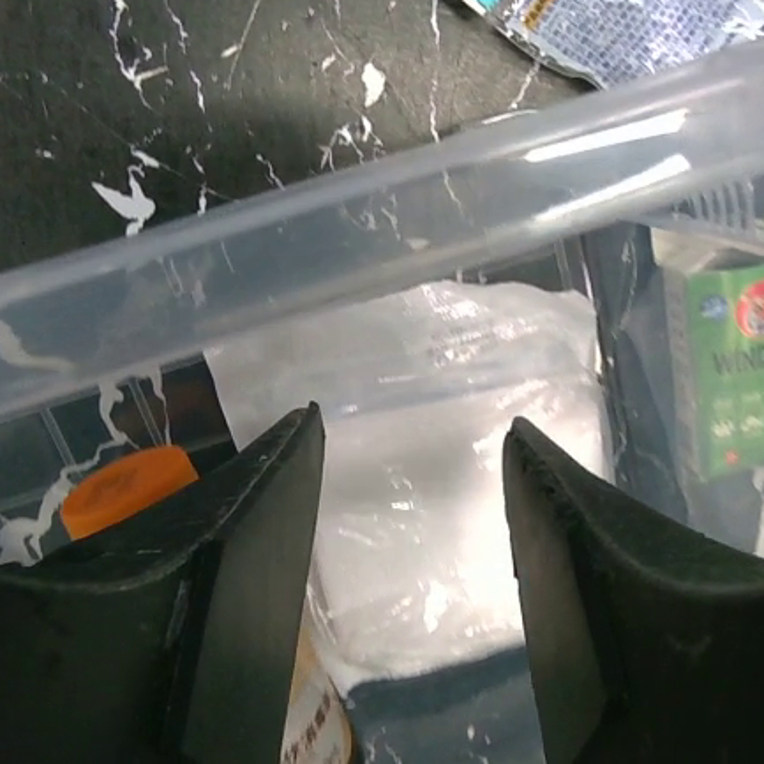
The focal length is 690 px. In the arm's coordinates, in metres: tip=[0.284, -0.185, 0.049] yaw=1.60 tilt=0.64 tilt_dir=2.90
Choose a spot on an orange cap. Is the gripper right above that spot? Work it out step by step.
Orange cap: pixel (145, 477)
Going straight down, the gripper lands at: (388, 389)
Gap right in the image ≈ -0.056 m
Gap up in the image ≈ -0.008 m
Image right, in the arm's axes = (cos(yaw), sin(yaw)) = (cos(1.60), sin(1.60)) = (-0.029, 1.000)
Image up, in the arm's axes = (-sin(yaw), cos(yaw)) = (-1.000, -0.029)
Move = gap right × image right + gap up × image up = -0.056 × (-0.029, 1.000) + (-0.008) × (-1.000, -0.029) = (0.010, -0.056) m
New position = tip + move = (0.284, -0.185) + (0.010, -0.056) = (0.294, -0.241) m
Length of the move = √(0.010² + (-0.056)²) = 0.057 m
Lined up (within 0.02 m)? 0.057 ≥ 0.02, so no
